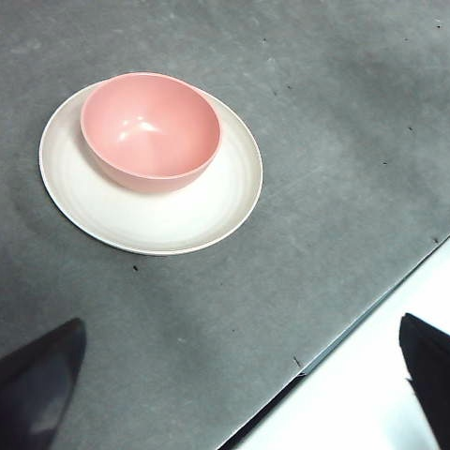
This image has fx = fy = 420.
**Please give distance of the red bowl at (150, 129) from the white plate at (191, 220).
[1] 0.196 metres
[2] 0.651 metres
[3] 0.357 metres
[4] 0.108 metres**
4

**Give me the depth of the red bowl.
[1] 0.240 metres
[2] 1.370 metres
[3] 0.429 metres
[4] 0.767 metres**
3

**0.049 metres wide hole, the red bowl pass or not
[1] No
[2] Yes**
1

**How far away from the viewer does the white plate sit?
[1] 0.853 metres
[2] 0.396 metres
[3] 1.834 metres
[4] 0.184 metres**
2

